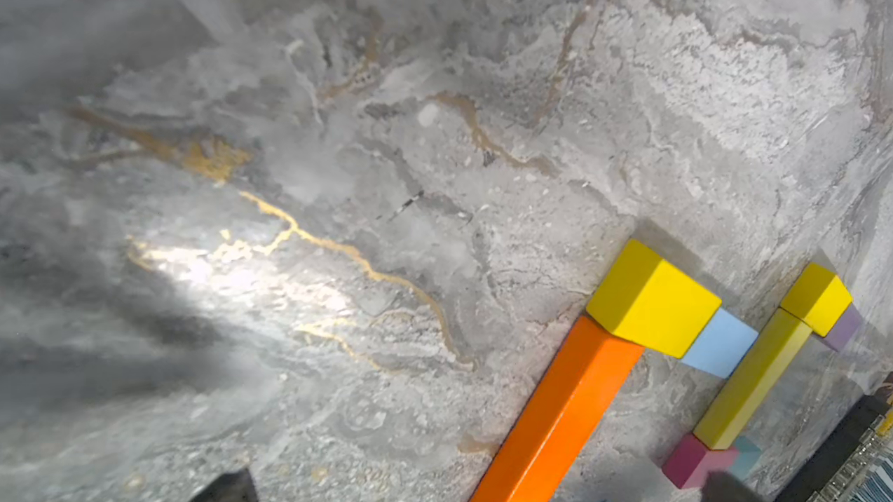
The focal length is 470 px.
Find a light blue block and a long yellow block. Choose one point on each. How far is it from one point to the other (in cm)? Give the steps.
Light blue block: at (721, 343), depth ≈ 21.3 cm
Long yellow block: at (753, 383), depth ≈ 27.7 cm
Difference across the image ≈ 6.3 cm
Depth difference = 27.7 - 21.3 = 6.4 cm
Straight-line distance = sqrt(difference across the image^2 + depth difference^2) = sqrt(6.3^2 + 6.4^2) = 9.0 cm
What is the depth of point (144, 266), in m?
0.088
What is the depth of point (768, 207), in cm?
21.4
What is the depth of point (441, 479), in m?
0.172
